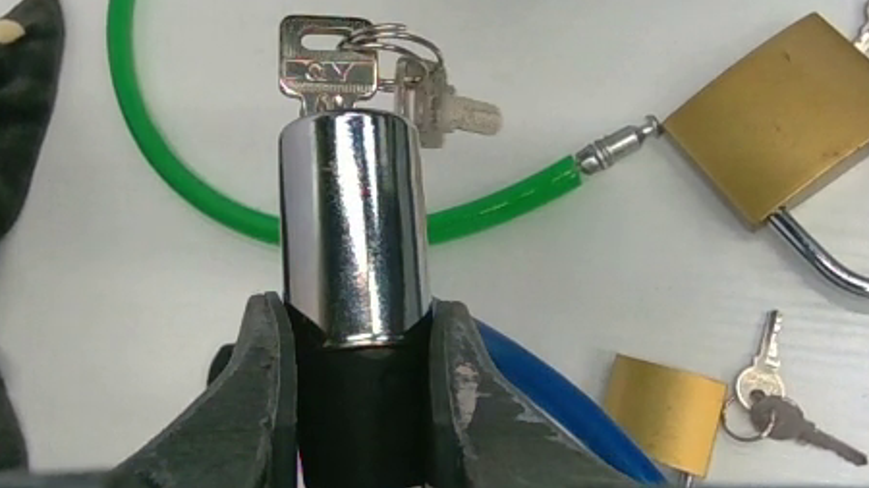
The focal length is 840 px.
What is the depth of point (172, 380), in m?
0.361
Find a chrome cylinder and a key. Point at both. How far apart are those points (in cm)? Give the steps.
Chrome cylinder: at (352, 176), depth ≈ 13.3 cm
Key: at (773, 411), depth ≈ 26.7 cm
Gap across the image ≈ 14.7 cm
Depth gap = 26.7 - 13.3 = 13.4 cm
Distance = sqrt(gap across the image^2 + depth gap^2) = sqrt(14.7^2 + 13.4^2) = 19.9 cm
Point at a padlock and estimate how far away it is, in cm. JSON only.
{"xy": [802, 105], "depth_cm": 28.2}
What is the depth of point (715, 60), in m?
0.316
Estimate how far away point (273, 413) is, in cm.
9.3
